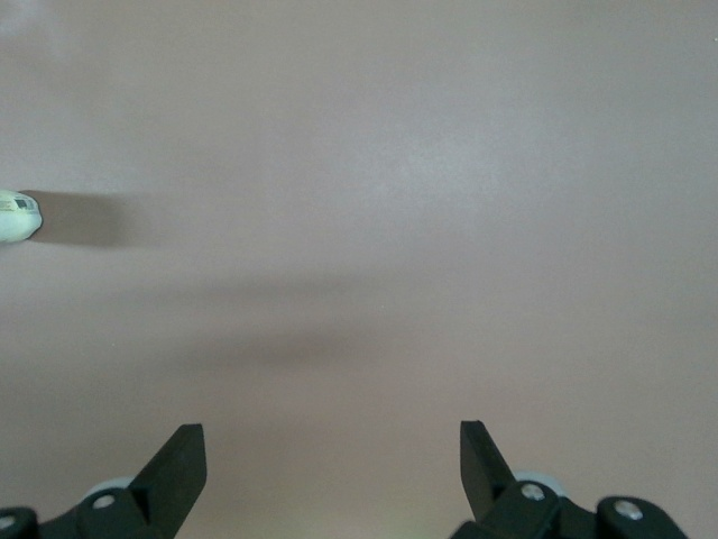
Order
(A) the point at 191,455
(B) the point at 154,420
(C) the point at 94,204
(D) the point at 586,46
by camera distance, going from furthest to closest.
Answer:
(B) the point at 154,420
(C) the point at 94,204
(D) the point at 586,46
(A) the point at 191,455

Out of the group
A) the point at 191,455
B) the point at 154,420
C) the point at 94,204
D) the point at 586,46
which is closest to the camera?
the point at 191,455

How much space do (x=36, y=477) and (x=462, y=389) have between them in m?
0.69

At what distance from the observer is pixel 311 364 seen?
65.7cm

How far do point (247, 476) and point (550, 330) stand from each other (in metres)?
0.52

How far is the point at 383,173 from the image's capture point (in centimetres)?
61.6

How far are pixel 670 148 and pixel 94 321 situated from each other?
2.875 feet

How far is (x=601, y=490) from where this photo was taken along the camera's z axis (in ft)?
2.22

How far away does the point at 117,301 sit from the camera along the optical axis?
64.9 cm

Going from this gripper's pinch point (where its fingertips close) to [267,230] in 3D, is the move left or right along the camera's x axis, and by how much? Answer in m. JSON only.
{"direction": "left", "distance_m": 0.125}

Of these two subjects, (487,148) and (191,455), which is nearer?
(191,455)

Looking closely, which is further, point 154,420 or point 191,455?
point 154,420

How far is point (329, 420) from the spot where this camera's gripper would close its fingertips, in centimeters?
53.4

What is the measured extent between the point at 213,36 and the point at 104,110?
7.39 inches

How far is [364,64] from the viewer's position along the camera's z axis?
1.956 ft

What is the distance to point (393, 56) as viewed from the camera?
1.949 ft

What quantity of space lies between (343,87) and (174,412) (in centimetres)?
55.0

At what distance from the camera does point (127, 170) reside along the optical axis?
0.62m

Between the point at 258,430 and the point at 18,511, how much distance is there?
2.004 ft

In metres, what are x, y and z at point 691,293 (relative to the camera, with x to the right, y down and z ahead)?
(0.485, 0.033, 0.631)

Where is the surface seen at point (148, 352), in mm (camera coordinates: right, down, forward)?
(-325, 123, 659)

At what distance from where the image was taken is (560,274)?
631 mm

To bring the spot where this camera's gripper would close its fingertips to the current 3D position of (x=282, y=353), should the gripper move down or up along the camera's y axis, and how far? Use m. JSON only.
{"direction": "down", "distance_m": 0.064}

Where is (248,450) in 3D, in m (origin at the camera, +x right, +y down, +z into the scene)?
(-0.177, 0.281, 0.678)

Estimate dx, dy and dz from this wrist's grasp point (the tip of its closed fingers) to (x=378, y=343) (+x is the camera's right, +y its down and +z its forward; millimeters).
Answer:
(36, 47, 486)

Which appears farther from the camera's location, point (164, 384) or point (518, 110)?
point (164, 384)

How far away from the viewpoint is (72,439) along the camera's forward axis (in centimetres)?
68.0
